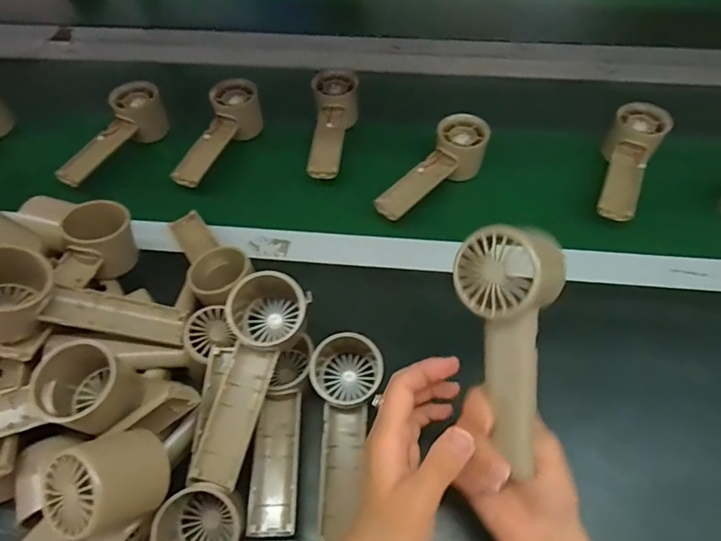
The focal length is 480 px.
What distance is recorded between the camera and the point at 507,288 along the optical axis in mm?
286

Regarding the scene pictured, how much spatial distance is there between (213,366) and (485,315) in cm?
22.0

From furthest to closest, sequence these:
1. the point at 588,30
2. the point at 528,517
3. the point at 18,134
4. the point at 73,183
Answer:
1. the point at 588,30
2. the point at 18,134
3. the point at 73,183
4. the point at 528,517

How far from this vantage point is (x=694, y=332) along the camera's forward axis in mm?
466

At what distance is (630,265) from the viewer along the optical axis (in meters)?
0.495

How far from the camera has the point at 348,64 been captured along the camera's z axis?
2.471ft

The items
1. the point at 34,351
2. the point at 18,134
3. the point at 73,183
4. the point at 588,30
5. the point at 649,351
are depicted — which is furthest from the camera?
the point at 588,30

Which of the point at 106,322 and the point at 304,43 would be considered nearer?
the point at 106,322

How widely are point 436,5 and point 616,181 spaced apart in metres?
0.740

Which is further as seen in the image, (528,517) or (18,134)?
(18,134)

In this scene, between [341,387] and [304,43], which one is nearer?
[341,387]

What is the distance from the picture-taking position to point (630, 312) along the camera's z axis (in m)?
0.479

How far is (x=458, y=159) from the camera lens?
552 mm

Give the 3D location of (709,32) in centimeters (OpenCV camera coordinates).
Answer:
(68.8, -46.9, 95.0)

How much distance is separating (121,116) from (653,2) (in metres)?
0.996

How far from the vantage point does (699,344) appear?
1.515ft

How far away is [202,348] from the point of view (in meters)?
0.398

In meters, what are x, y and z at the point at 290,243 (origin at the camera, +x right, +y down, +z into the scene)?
(-0.077, -0.030, 0.533)

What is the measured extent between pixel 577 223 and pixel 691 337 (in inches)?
11.02

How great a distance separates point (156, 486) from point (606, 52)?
822 millimetres

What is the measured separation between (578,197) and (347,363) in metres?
0.463

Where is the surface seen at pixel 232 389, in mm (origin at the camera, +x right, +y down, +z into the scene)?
(-99, 92, 373)

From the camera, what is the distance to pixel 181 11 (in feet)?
3.522
